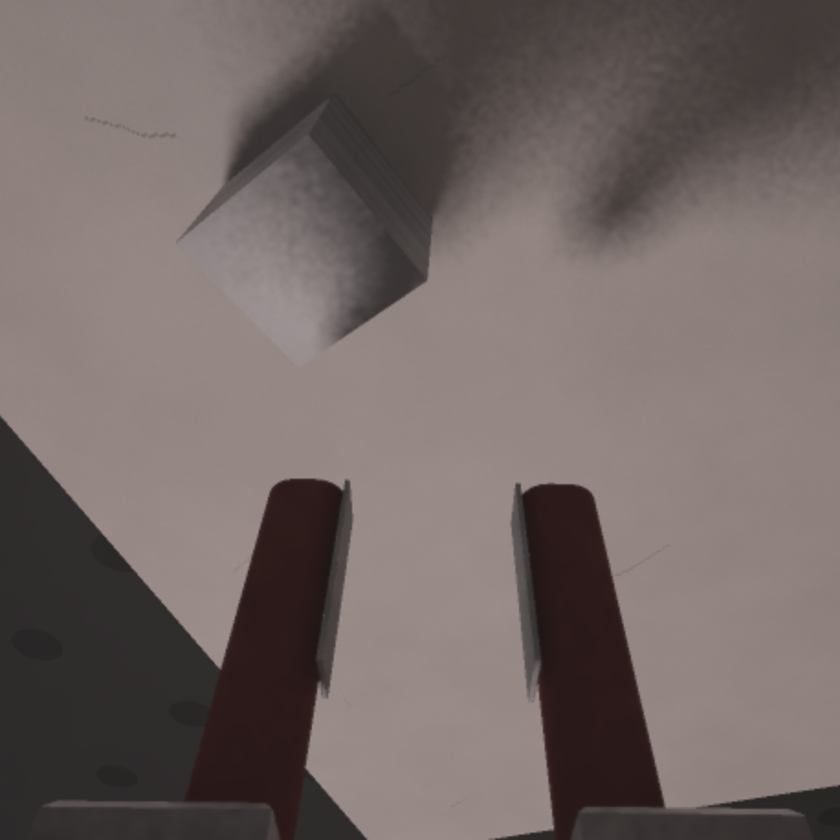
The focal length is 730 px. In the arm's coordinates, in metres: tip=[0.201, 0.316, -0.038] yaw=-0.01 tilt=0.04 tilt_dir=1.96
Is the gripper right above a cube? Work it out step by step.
Cube: at (314, 233)
Spot straight below the gripper: (440, 324)
Gap right in the image ≈ -0.021 m
Gap up in the image ≈ 0.034 m
Image right, in the arm's axes = (cos(yaw), sin(yaw)) = (cos(-0.01), sin(-0.01)) = (1.000, -0.010)
Image up, in the arm's axes = (-sin(yaw), cos(yaw)) = (0.010, 1.000)
Move = gap right × image right + gap up × image up = -0.021 × (1.000, -0.010) + 0.034 × (0.010, 1.000) = (-0.021, 0.034) m
New position = tip + move = (0.201, 0.316) + (-0.021, 0.034) = (0.180, 0.350) m
Distance to move = √((-0.021)² + 0.034²) = 0.040 m
Lined up (within 0.02 m)? 0.040 ≥ 0.02, so no
